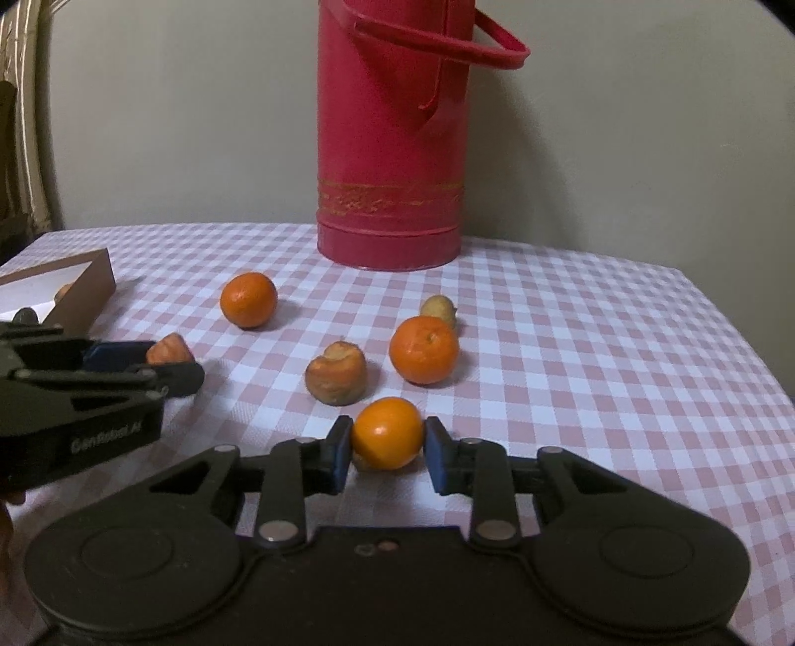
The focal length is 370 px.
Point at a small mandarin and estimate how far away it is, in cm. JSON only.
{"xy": [388, 440], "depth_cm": 12.8}
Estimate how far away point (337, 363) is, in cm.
18.9
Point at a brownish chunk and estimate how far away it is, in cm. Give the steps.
Location: (337, 379)
Edges: (315, 397), (364, 355)
Apparent size = sqrt((364 - 315)**2 + (397 - 355)**2) = 65 px
Actual size ~ 3.4 cm
Distance = focal length * actual size / apparent size = 370 * 3.4 / 65 = 19.4 cm
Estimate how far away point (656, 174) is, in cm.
34.9
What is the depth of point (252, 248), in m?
0.378
